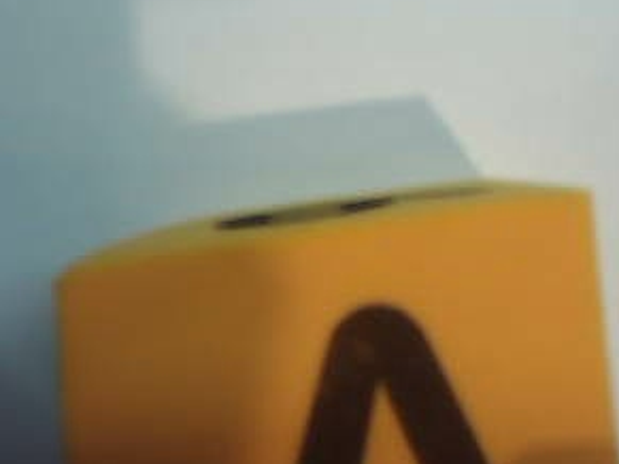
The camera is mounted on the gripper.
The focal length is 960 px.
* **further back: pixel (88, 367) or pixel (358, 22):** pixel (358, 22)
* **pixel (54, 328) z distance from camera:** 0.138 metres
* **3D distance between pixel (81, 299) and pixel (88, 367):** 0.006 metres
